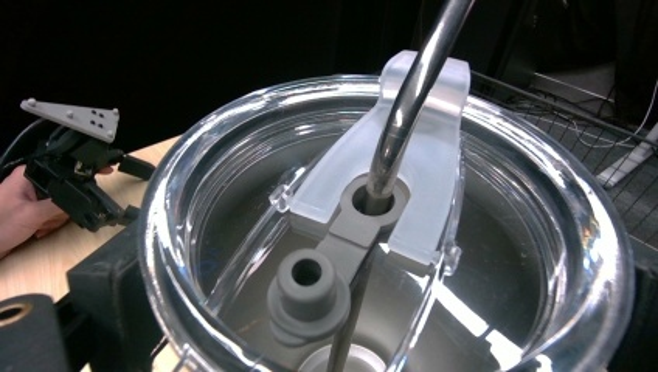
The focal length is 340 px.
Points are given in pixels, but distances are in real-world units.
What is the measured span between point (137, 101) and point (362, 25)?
3.738 ft

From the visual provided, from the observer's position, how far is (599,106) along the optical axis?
1.818 m

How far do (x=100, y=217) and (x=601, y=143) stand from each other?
6.794 feet

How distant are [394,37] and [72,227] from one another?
5.473 feet

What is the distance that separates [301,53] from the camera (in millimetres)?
1570

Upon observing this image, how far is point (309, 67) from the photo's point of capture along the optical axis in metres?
1.648

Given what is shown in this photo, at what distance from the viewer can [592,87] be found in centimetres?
182.1

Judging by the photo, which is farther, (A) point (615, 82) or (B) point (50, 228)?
(A) point (615, 82)

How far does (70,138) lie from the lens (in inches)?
12.56

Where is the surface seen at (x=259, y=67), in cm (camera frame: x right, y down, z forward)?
(-29.5, -51.0, 145.0)

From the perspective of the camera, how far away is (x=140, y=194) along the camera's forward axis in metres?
0.440

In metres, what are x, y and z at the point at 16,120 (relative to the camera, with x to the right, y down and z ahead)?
(-0.907, -0.191, 0.974)

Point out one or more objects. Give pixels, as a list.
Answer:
- metal straw (412,86)
- clear lid (233,194)

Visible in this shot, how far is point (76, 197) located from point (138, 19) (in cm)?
96.4

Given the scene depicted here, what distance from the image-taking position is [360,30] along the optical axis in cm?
174.3

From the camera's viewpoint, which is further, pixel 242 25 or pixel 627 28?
pixel 627 28

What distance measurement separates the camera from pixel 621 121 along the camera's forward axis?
1736 mm

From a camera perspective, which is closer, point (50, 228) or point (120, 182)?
point (50, 228)
